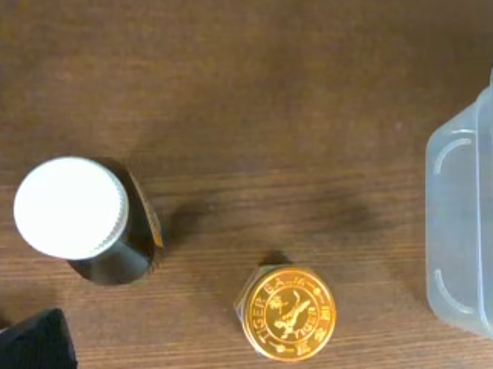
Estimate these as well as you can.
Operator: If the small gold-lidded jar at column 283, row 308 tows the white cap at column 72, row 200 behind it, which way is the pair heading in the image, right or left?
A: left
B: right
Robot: B
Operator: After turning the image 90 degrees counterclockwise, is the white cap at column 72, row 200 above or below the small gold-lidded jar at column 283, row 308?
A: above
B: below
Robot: B
